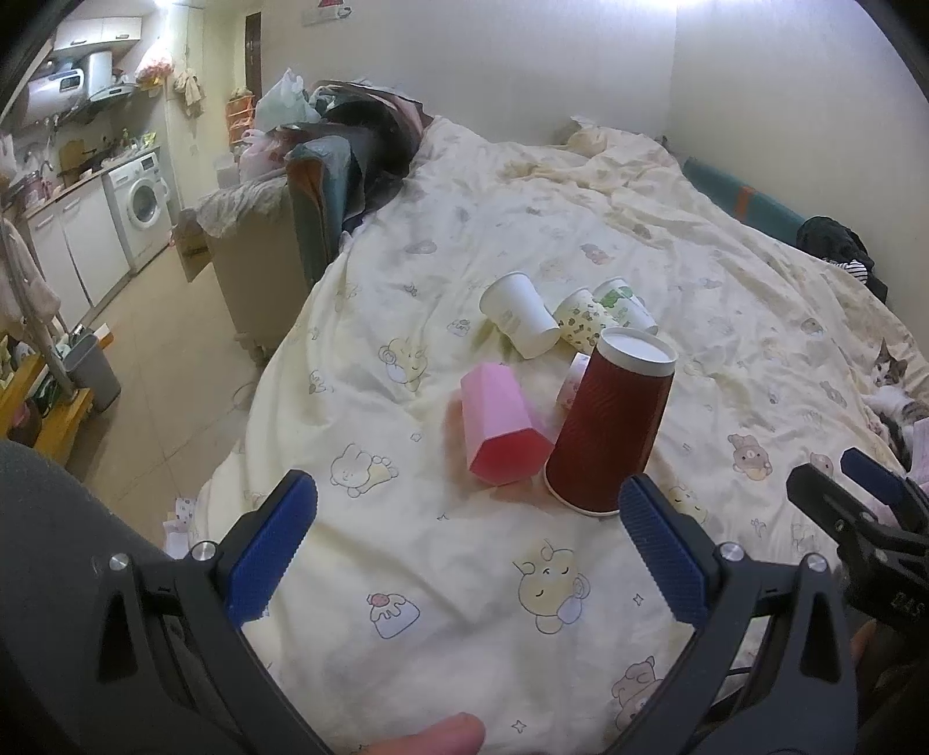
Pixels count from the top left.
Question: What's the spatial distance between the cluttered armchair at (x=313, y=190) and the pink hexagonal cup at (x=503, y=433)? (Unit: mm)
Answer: Roughly 505 mm in a straight line.

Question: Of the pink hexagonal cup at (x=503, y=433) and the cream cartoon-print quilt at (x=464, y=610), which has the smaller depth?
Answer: Should be the cream cartoon-print quilt.

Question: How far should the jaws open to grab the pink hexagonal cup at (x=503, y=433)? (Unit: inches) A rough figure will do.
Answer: Approximately 2 in.

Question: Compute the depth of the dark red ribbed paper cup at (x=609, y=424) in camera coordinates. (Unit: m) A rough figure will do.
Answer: About 0.23 m.

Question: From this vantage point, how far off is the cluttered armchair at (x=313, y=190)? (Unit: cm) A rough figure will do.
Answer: Around 50 cm.

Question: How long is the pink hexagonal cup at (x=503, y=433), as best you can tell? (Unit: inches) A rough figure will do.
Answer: It's about 4 in long.

